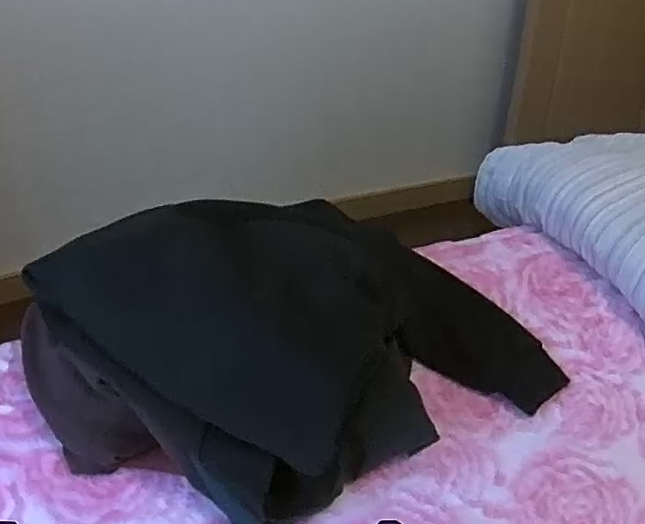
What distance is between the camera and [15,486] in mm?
484

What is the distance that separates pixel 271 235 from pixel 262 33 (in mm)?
790

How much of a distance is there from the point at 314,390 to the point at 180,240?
172 mm

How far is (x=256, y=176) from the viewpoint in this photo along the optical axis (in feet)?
4.625

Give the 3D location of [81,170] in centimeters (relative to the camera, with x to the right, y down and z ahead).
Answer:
(-44.2, -18.0, 121.8)

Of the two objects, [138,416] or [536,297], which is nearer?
[138,416]

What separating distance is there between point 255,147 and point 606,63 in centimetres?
88.9

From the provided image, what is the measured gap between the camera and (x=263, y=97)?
1320 millimetres

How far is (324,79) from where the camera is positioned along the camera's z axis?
1.361m

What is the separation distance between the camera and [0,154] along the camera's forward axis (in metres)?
1.119

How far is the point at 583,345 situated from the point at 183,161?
88.1cm

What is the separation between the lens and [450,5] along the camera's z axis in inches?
54.86

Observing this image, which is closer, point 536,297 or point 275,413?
point 275,413

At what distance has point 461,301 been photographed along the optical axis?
681 mm

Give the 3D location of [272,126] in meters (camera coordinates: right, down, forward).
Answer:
(-0.095, -0.274, 1.365)

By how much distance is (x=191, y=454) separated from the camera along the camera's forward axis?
48.3 centimetres

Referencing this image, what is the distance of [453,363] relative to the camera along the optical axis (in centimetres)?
64.4

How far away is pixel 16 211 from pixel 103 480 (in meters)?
0.836

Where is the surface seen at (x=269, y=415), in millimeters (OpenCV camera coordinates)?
(-36, 108, 472)

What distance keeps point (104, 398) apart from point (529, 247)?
1.698 feet
